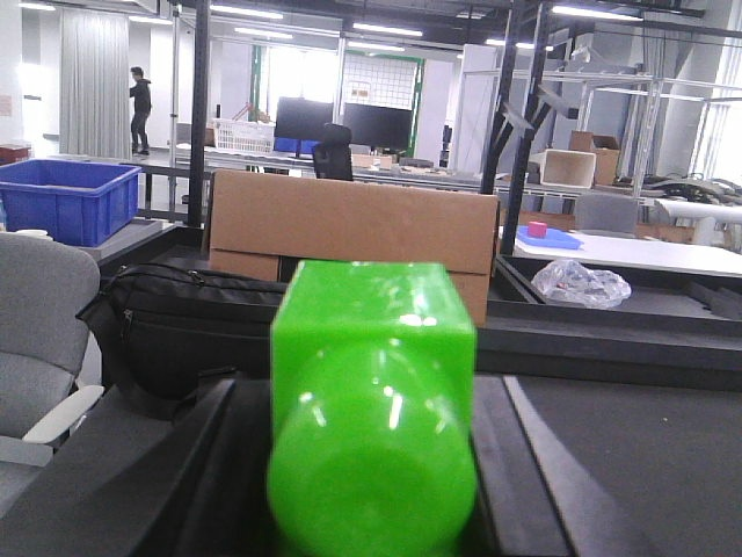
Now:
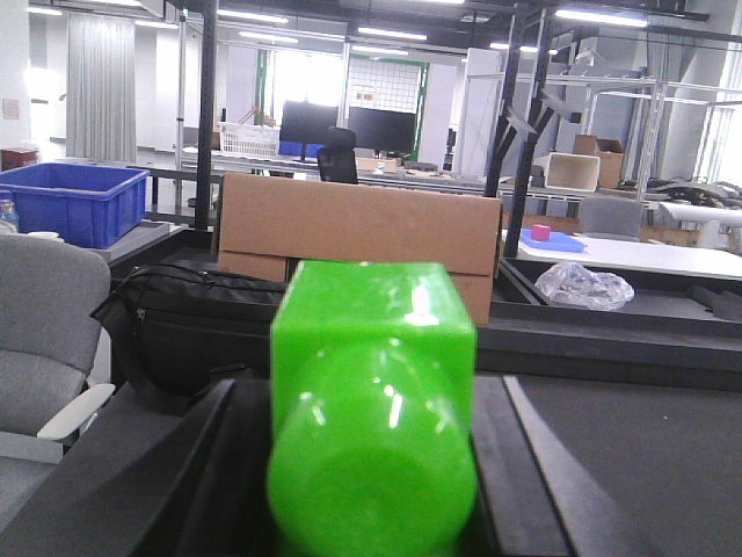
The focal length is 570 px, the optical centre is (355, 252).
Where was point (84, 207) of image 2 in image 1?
[74, 204]
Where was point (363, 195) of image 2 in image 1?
[358, 192]
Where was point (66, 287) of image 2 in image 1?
[55, 286]
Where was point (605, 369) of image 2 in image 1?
[604, 369]
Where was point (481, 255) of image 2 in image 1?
[478, 253]
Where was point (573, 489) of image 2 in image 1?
on the gripper
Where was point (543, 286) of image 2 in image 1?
[539, 283]
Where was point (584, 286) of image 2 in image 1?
[581, 283]
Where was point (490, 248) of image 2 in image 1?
[487, 246]
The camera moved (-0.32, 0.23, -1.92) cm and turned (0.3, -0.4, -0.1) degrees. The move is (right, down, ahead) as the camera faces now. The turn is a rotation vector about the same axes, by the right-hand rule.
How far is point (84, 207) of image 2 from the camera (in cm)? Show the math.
In image 1: (74, 204)
Lens distortion: small
With the camera's turn undone = (74, 204) rotated by (-0.3, 0.4, 0.1) degrees = (79, 207)
Shift in x = 79 − 84 = -5 px, too small to triangulate
Estimated depth ≈ 148.9 cm
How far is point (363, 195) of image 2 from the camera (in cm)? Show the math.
In image 1: (358, 192)
Lens distortion: small
With the camera's turn undone = (358, 192) rotated by (-0.3, 0.4, 0.1) degrees = (362, 195)
Shift in x = 362 − 363 = -1 px, too small to triangulate
Estimated depth ≈ 95.2 cm
